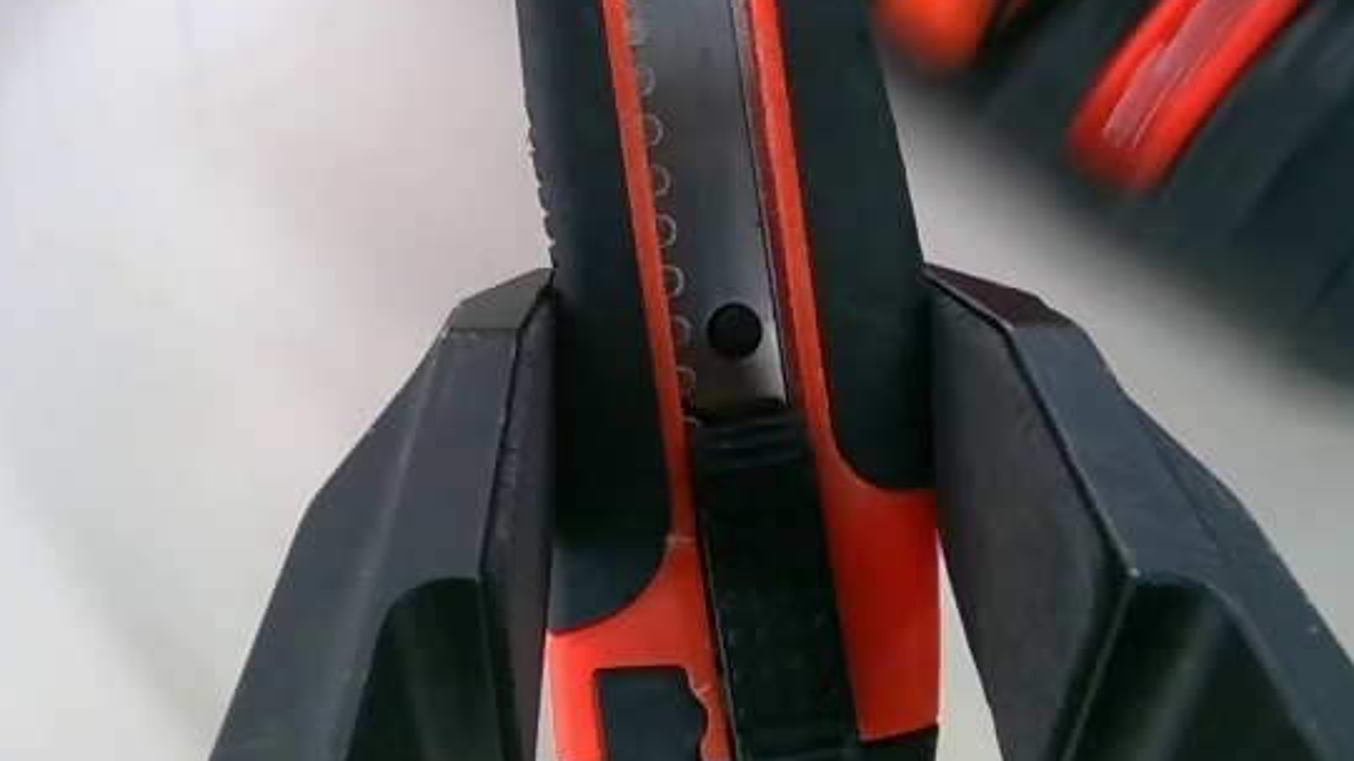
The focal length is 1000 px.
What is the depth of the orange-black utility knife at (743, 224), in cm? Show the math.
True size ~ 3.2 cm
Opposite edges: (550, 236), (912, 214)
Size in the image = sqrt((912 - 550)**2 + (236 - 214)**2) = 363 px
Distance from the camera = focal length * true size / size in the image = 1000 * 3.2 / 363 = 8.8 cm
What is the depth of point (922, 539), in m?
0.09
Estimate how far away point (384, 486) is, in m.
0.07
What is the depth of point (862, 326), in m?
0.09
